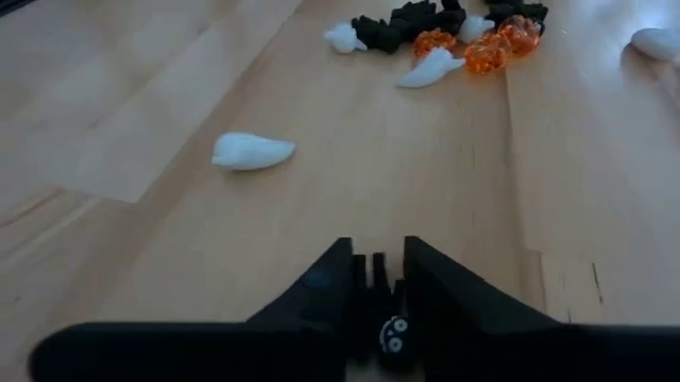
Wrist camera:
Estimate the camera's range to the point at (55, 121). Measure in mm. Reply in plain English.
The depth is 152 millimeters.
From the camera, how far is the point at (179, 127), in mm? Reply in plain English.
Its depth is about 149 millimeters.
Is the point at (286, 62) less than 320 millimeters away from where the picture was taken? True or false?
true
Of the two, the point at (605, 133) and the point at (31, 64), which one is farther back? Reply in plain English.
The point at (31, 64) sits farther back.
